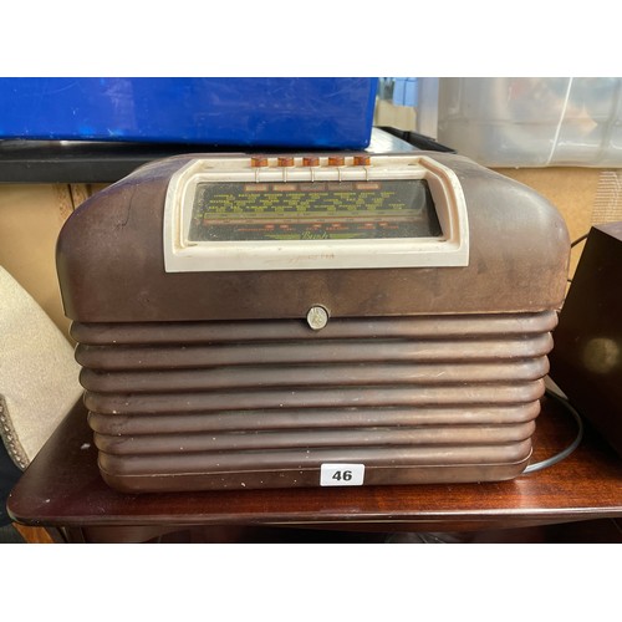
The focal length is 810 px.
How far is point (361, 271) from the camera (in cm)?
51.5
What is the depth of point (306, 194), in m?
0.54
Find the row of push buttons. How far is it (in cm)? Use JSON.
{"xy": [310, 161], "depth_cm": 57.0}
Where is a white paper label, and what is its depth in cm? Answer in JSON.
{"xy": [341, 474], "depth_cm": 56.9}
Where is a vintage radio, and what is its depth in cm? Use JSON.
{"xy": [311, 320], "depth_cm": 52.3}
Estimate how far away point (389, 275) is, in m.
0.52
